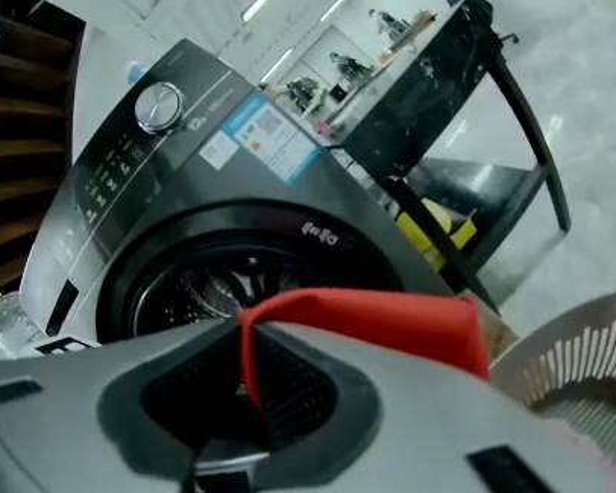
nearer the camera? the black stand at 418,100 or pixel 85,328 pixel 85,328
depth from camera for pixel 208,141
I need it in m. 0.229
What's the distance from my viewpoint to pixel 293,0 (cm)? 277.4
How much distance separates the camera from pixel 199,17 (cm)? 167.2
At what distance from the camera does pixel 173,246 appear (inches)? 10.3
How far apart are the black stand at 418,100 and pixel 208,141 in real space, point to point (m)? 0.416
